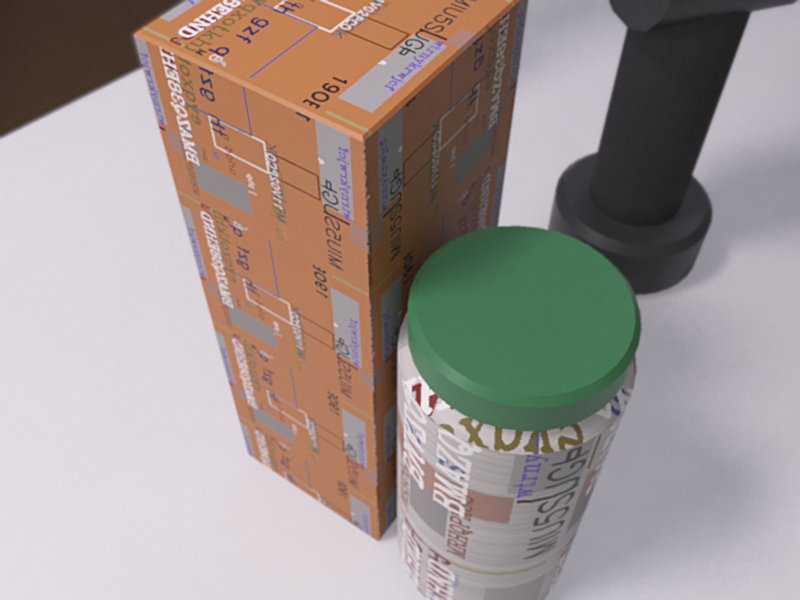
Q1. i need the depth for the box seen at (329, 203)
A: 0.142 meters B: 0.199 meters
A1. B

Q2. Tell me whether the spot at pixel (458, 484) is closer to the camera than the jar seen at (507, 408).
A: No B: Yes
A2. A

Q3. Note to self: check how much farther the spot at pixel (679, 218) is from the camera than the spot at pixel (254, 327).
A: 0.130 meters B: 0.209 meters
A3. A

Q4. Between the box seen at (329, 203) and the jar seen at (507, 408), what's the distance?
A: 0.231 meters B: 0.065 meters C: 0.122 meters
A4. B

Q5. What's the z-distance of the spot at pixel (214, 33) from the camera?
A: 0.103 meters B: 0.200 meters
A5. B

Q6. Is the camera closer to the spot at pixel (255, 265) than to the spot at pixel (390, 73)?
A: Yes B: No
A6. B

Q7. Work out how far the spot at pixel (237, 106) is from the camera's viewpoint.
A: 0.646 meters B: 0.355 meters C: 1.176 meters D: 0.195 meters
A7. D

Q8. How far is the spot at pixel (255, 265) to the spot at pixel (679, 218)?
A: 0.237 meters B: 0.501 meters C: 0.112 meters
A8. A

